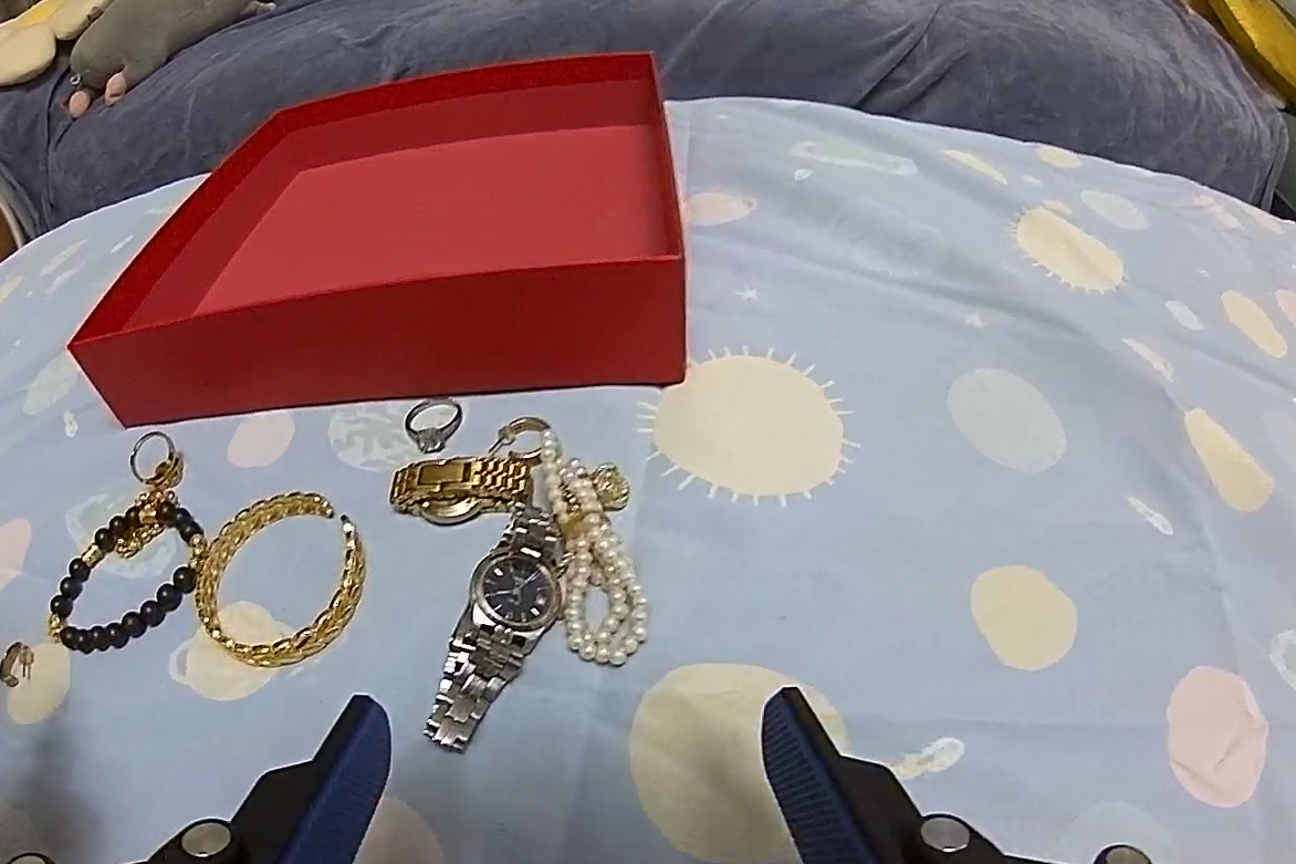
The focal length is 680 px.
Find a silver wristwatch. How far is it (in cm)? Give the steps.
Position in the image: (516, 597)
Edge pixels: (425, 727), (559, 532)
Apparent size = √((559 − 425)² + (727 − 532)²) = 237 px
Actual size ≈ 6.2 cm
Distance from the camera = focal length × actual size / apparent size = 680 × 6.2 / 237 = 17.8 cm
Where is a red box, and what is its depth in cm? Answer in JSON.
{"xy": [456, 233], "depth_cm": 30.3}
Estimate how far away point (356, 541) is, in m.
0.20
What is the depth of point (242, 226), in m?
0.33
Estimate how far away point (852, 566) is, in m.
0.17
